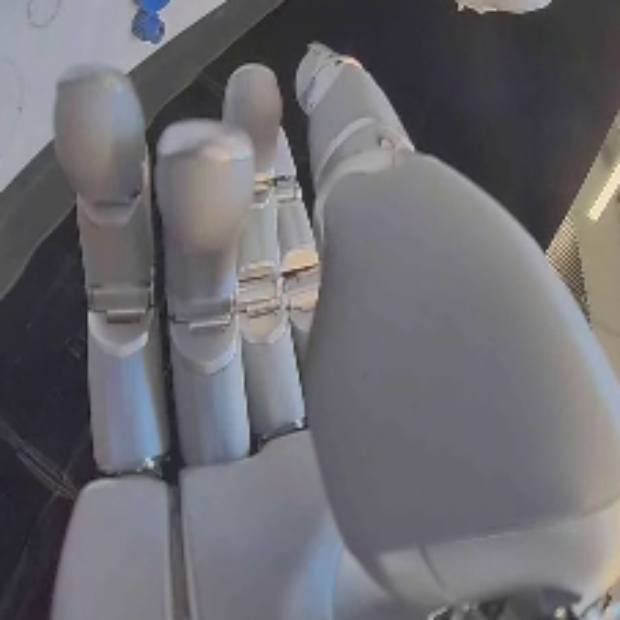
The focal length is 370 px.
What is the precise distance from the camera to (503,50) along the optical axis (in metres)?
0.912

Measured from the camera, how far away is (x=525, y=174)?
1.111m

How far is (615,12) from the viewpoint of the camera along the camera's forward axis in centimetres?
75.4

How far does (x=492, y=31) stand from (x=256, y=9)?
0.831 m

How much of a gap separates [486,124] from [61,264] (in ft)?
4.093

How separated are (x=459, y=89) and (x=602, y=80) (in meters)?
0.529

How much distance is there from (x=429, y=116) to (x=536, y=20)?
43.8 cm

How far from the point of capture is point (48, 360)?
2.174ft

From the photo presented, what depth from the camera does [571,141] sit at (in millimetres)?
1008

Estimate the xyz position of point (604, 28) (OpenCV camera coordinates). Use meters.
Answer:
(0.958, -0.696, 0.790)

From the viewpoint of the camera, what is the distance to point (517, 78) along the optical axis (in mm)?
947

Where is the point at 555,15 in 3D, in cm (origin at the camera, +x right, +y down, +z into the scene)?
(75.1, -70.4, 80.6)

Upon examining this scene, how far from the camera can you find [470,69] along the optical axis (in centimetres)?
97.0

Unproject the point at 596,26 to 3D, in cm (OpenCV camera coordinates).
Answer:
(92.3, -70.0, 79.5)

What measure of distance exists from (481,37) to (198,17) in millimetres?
962

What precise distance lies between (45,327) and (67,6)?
667mm

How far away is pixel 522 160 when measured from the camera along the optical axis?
1087mm

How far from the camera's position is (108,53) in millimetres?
228
